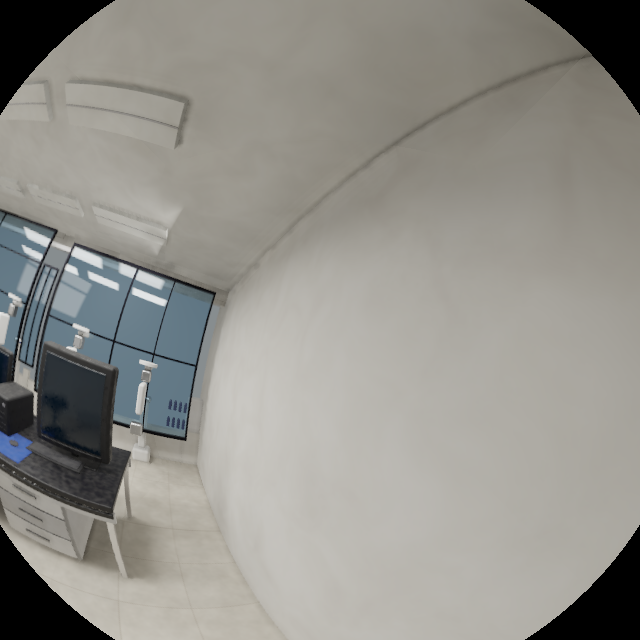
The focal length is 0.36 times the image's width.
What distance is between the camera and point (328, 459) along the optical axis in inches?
29.62

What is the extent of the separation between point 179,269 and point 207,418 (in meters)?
2.275

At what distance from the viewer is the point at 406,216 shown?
789 mm

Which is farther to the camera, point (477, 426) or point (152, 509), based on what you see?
point (152, 509)

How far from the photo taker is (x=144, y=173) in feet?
4.012

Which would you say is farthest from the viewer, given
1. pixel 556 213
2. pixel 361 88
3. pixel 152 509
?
pixel 152 509

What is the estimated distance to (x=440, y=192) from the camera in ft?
2.188

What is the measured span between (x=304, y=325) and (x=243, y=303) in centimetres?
155.7

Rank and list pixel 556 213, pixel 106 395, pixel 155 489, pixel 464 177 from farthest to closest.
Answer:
pixel 155 489, pixel 106 395, pixel 464 177, pixel 556 213

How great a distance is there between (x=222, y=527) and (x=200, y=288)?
3115mm

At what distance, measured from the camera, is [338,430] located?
2.511 ft

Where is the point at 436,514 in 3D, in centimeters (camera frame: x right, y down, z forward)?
(29.3, 49.0, 37.5)

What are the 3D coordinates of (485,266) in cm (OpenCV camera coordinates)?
(44.2, -14.3, 49.0)

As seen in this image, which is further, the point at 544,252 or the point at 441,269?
the point at 441,269

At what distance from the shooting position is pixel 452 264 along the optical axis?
582 millimetres

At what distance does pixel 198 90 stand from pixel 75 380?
1.894 m

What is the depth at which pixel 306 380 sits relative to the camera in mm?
1029

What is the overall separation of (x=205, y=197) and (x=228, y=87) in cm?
103.2

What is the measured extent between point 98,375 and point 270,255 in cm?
183.6

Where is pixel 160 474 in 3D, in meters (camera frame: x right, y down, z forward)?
(-2.217, 2.147, 2.117)

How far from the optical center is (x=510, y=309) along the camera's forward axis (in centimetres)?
41.1

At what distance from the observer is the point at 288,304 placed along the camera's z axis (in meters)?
1.441
